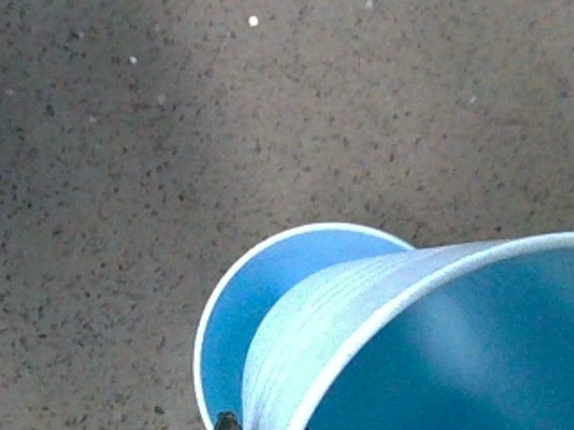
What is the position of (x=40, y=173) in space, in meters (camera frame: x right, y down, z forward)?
(-0.092, -0.016, 0.261)

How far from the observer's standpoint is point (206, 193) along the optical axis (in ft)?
0.897

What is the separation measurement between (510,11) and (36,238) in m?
0.219

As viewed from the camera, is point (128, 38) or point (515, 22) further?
point (515, 22)

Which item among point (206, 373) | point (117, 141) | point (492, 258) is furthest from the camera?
point (117, 141)

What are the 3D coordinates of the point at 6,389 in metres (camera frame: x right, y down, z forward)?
(-0.099, 0.061, 0.239)

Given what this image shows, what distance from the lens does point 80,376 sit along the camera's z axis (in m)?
0.247

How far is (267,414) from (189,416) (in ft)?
0.547

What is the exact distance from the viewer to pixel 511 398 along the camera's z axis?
15.6 centimetres

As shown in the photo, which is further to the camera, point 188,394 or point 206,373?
point 188,394

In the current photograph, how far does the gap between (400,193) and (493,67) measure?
7.1 cm

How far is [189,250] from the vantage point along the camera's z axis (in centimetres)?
26.7

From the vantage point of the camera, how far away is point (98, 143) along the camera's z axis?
0.881 ft

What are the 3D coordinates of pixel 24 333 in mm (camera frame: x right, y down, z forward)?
(-94, 42, 246)

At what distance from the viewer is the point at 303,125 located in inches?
11.40

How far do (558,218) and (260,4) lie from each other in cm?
14.9

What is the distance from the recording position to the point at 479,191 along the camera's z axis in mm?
300

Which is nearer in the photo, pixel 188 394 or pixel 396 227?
pixel 188 394

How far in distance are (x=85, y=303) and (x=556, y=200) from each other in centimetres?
19.4

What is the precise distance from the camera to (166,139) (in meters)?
0.275

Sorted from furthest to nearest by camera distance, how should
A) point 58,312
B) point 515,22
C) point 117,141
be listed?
point 515,22 > point 117,141 > point 58,312

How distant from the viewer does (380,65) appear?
30.4cm

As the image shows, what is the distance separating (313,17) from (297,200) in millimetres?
78
